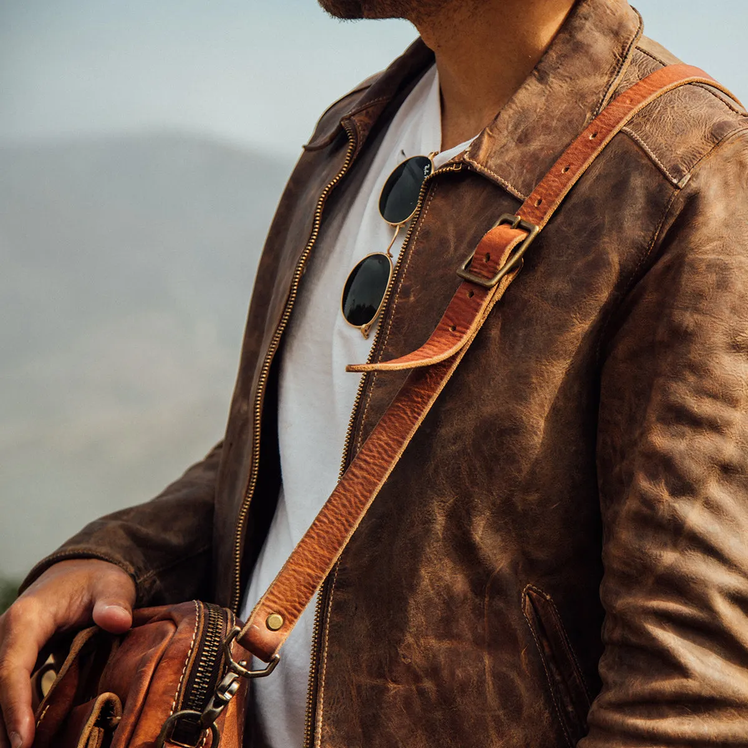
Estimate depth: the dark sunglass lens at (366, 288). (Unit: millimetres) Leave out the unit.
920
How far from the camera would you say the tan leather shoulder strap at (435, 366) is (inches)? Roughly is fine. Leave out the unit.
32
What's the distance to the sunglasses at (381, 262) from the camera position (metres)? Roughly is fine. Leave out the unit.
0.92
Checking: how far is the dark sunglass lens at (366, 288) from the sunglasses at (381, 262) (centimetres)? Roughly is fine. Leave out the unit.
2
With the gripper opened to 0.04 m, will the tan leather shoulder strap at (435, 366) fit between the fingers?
yes
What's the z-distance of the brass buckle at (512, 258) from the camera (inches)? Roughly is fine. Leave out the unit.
32
